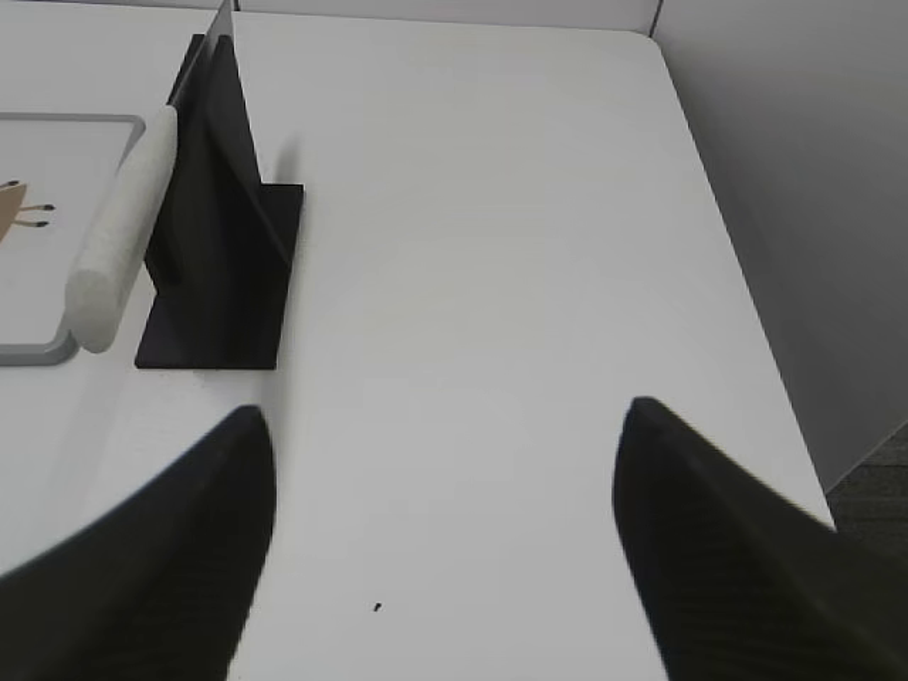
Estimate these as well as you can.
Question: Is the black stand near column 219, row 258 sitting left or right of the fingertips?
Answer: Left

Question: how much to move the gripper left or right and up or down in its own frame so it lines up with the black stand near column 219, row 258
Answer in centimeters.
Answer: 12.3cm left, then 5.8cm down

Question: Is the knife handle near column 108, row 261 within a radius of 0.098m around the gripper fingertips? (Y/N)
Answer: N

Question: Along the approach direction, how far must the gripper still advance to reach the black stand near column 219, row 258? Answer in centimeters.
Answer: About 26.7cm

